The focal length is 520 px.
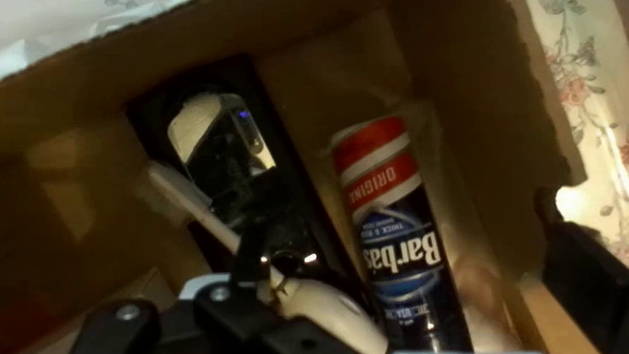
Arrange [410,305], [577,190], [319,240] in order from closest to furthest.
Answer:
[410,305]
[319,240]
[577,190]

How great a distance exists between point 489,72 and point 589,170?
137mm

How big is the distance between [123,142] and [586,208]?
24.3 cm

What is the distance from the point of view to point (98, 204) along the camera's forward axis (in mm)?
232

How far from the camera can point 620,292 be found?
0.13m

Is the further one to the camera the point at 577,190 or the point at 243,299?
the point at 577,190

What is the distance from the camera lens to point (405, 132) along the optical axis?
0.718ft

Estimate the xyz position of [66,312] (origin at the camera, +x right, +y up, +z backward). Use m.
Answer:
(-0.110, -0.060, -0.230)

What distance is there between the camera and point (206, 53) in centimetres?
20.1

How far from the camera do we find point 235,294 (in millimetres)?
113

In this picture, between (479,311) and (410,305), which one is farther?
(479,311)

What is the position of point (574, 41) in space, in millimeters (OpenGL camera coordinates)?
(140, 73, -279)

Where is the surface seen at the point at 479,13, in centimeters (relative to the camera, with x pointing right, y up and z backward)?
(5.5, 5.5, -17.4)

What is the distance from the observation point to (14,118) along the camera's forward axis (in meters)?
0.17

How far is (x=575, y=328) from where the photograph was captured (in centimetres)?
20.0

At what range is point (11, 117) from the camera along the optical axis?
0.558 feet

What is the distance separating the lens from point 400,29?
24.6cm

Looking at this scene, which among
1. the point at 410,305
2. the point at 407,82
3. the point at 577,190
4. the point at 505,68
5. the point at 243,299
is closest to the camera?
the point at 243,299

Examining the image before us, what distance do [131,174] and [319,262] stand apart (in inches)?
3.70

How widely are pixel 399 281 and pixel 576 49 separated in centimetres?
17.0

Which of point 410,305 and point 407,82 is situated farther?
point 407,82

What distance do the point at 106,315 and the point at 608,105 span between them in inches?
10.97

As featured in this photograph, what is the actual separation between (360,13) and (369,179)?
0.09 meters
